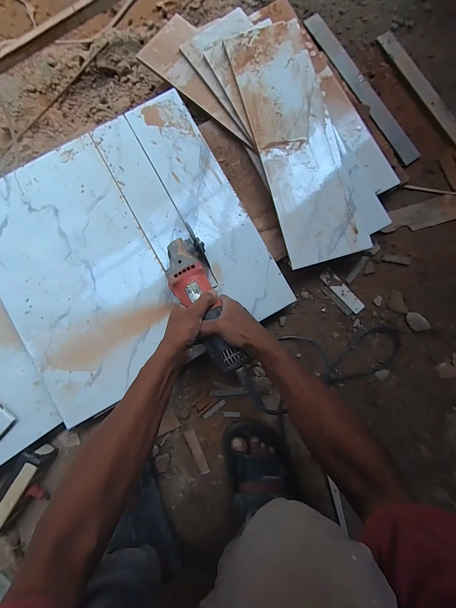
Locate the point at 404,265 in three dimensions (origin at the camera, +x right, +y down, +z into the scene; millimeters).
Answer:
(378, -83, 571)

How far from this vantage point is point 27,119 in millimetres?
727

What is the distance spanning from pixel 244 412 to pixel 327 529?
346 mm

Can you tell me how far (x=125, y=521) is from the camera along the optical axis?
44.4 centimetres

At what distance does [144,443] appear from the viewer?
1.071 feet

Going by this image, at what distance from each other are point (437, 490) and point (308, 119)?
2.482 feet

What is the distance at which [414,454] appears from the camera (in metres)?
0.51

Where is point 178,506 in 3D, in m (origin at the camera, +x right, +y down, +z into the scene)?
(-0.097, 0.398, 0.523)

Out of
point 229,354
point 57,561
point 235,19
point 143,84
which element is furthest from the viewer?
point 143,84

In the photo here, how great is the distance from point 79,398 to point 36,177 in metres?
0.44

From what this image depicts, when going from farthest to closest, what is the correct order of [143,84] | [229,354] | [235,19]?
[143,84] > [235,19] > [229,354]

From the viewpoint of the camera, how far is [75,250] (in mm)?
521

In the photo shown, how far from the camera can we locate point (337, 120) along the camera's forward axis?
21.97 inches

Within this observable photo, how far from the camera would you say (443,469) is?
518 mm

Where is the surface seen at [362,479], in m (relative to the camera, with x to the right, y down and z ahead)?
(0.151, 0.196, 0.299)

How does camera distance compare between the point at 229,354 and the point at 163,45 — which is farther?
the point at 163,45

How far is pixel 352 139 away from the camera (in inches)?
21.37

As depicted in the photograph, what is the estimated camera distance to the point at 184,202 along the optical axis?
0.53m

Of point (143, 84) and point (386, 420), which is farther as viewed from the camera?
point (143, 84)

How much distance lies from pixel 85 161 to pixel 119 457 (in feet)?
1.79

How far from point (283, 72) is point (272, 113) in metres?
0.09

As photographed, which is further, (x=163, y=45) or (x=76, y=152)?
(x=163, y=45)

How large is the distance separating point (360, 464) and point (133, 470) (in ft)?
0.86
